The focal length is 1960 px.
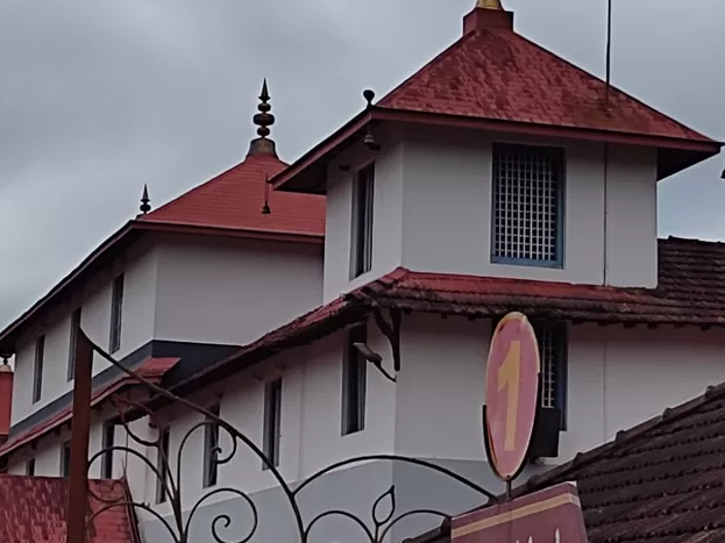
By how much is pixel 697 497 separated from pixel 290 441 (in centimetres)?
1597

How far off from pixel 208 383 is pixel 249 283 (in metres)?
3.89

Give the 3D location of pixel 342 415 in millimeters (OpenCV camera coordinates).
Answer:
(-243, 1769, 24057)

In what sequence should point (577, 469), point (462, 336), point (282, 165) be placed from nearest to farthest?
1. point (577, 469)
2. point (462, 336)
3. point (282, 165)

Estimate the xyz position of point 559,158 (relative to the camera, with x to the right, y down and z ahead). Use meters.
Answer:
(2.46, -1.41, 24.51)

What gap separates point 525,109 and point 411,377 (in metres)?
3.86

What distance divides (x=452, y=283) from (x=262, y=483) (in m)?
5.13

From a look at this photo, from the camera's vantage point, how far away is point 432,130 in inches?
938

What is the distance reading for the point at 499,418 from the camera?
5528mm

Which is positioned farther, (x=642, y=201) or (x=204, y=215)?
(x=204, y=215)

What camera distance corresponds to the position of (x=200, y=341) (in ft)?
102

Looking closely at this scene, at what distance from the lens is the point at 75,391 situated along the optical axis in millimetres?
5377

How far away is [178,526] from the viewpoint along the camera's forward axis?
565 cm

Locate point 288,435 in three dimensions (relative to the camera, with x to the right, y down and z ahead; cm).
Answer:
(-99, 217, 2593)

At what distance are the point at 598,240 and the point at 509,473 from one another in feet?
62.4

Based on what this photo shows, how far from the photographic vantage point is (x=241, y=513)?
26.9 m

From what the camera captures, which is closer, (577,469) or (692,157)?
(577,469)

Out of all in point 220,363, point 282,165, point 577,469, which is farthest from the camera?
point 282,165

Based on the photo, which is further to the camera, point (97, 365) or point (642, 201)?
point (97, 365)

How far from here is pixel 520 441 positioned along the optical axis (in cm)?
539

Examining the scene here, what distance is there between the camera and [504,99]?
24.4 metres

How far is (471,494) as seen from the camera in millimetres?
23123

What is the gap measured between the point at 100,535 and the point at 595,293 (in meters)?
11.8
